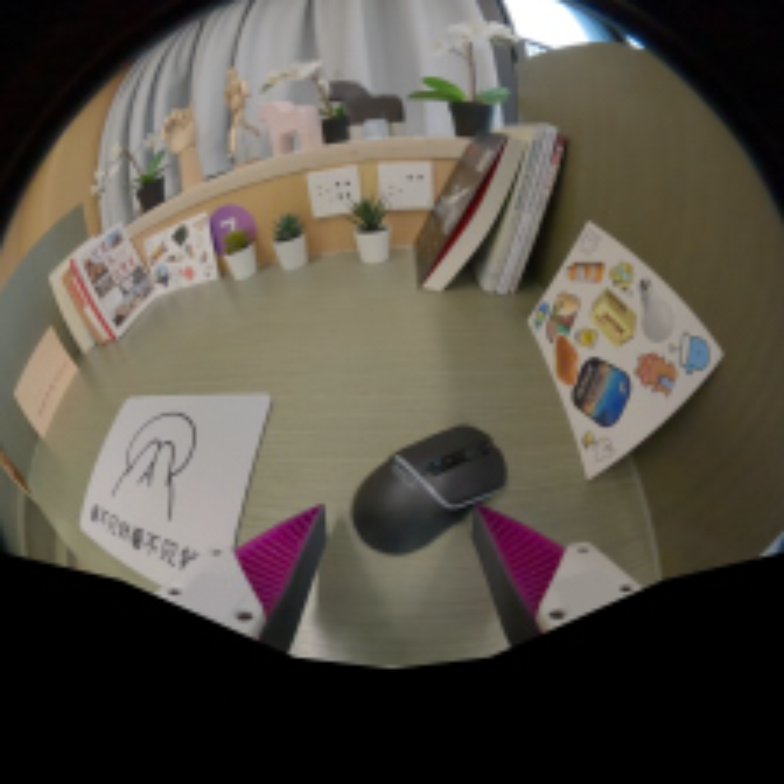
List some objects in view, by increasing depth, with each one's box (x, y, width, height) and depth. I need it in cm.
black computer mouse: [354, 427, 154, 126], 17.5 cm
sticker sheet: [528, 220, 196, 260], 18.6 cm
sticker sheet: [80, 396, 190, 188], 22.2 cm
book: [508, 133, 59, 161], 23.3 cm
book: [497, 122, 59, 172], 25.4 cm
book: [413, 133, 95, 157], 35.5 cm
book: [472, 122, 67, 172], 36.4 cm
white power outlet: [378, 161, 56, 49], 42.1 cm
small potted succulent: [346, 196, 46, 66], 42.1 cm
white power outlet: [308, 164, 52, 53], 42.3 cm
small potted succulent: [224, 231, 35, 49], 45.0 cm
small potted succulent: [273, 214, 35, 56], 45.3 cm
sticker sheet: [144, 214, 76, 80], 48.3 cm

